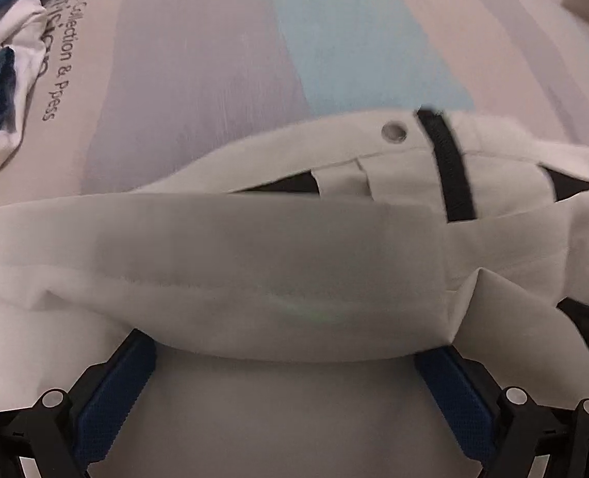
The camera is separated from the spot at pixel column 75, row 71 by 186 mm.
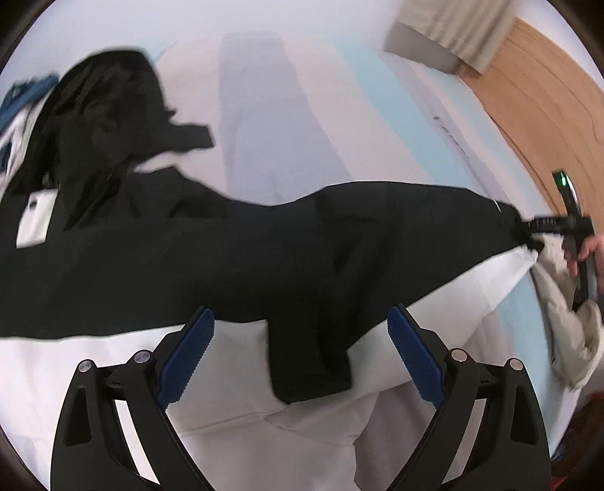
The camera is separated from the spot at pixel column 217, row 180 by 231 mm.
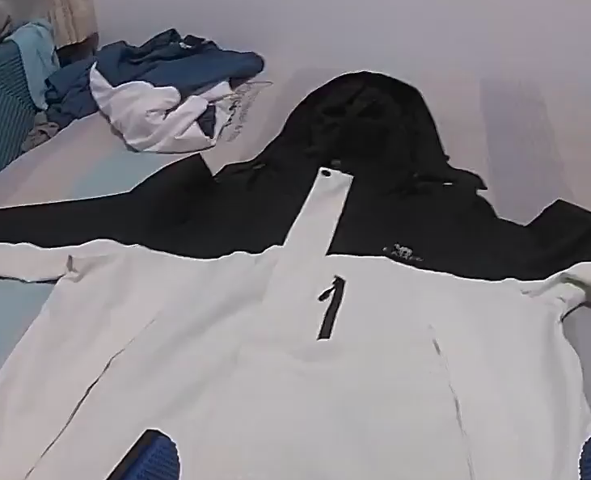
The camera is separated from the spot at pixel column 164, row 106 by 956 mm.
